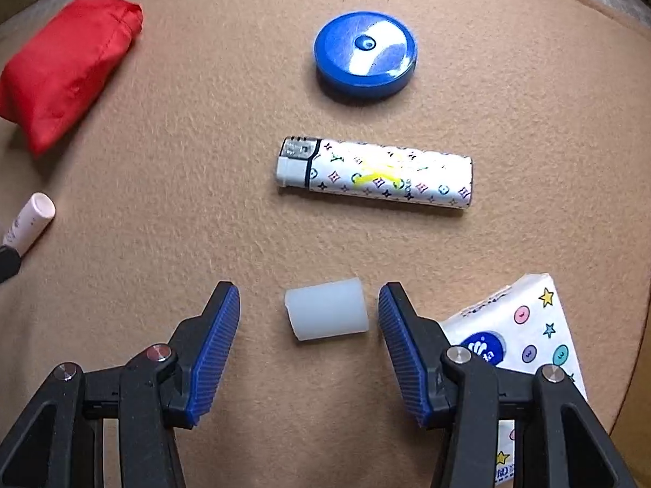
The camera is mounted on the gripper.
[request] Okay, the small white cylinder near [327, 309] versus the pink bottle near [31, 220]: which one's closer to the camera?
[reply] small white cylinder
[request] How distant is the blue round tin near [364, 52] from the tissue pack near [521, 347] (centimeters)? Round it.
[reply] 14
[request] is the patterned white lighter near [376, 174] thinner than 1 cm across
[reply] no
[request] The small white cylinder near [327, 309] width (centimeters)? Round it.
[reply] 3
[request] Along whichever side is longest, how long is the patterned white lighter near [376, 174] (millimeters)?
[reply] 82
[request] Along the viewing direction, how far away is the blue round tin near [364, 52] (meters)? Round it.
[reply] 0.14
